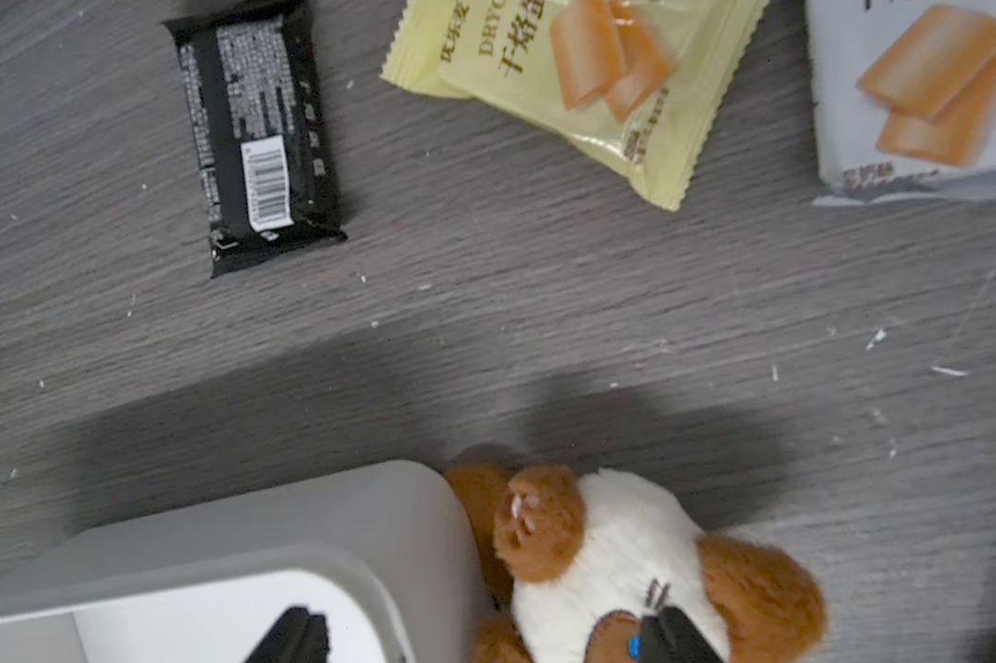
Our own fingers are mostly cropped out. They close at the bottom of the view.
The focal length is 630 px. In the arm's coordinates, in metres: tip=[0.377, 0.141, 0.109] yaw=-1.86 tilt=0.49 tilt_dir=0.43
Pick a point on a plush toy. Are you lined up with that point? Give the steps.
Plush toy: pixel (597, 551)
Spot straight below the gripper: (614, 427)
Gap right in the picture ≈ 0.002 m
Gap up in the picture ≈ -0.019 m
Picture right, in the arm's axes = (cos(yaw), sin(yaw)) = (cos(-1.86), sin(-1.86)) = (-0.285, -0.958)
Picture up, in the arm's axes = (-sin(yaw), cos(yaw)) = (0.958, -0.285)
Move = gap right × picture right + gap up × picture up = 0.002 × (-0.285, -0.958) + (-0.019) × (0.958, -0.285) = (-0.019, 0.003) m
Target = tip + move = (0.377, 0.141) + (-0.019, 0.003) = (0.358, 0.144) m
Distance to move = √((-0.019)² + 0.003²) = 0.019 m
Lined up (within 0.02 m)? 0.019 < 0.02, so yes
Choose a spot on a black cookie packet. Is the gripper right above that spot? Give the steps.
Black cookie packet: pixel (243, 47)
Spot straight below the gripper: (614, 427)
Gap right in the picture ≈ -0.114 m
Gap up in the picture ≈ 0.106 m
Picture right, in the arm's axes = (cos(yaw), sin(yaw)) = (cos(-1.86), sin(-1.86)) = (-0.285, -0.958)
Picture up, in the arm's axes = (-sin(yaw), cos(yaw)) = (0.958, -0.285)
Move = gap right × picture right + gap up × picture up = -0.114 × (-0.285, -0.958) + 0.106 × (0.958, -0.285) = (0.134, 0.079) m
Target = tip + move = (0.377, 0.141) + (0.134, 0.079) = (0.511, 0.220) m
Distance to move = √(0.134² + 0.079²) = 0.156 m
Lined up (within 0.02 m)? 0.156 ≥ 0.02, so no
